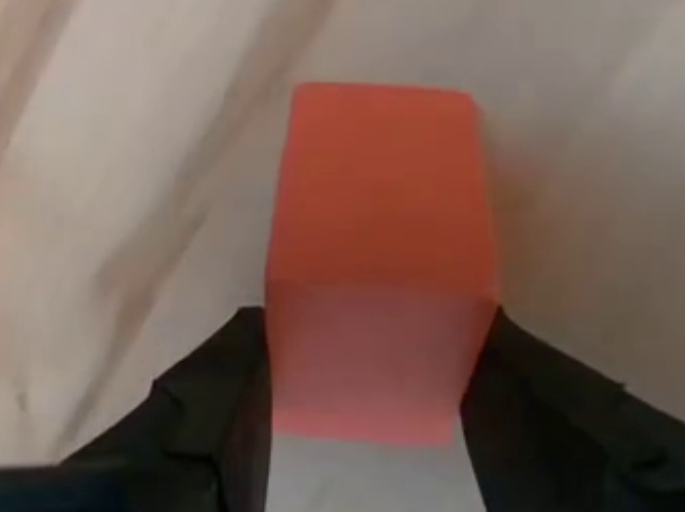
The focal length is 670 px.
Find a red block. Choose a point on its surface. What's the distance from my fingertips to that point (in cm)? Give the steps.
Where the fingertips would meet: at (375, 339), depth ≈ 10.9 cm
Red block: at (380, 271), depth ≈ 8.5 cm
Forward = object depth − fingertip depth = 8.5 − 10.9 = -2.4 cm
Right of the fingertips ≈ -0.2 cm
Down from the fingertips ≈ -1.3 cm
Total distance = √(forward² + right² + down²) = √((-2.4)² + (-0.2)² + (-1.3)²) = 2.7 cm
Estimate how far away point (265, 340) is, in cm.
9.4
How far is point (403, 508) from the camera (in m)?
0.11
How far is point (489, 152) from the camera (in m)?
0.10
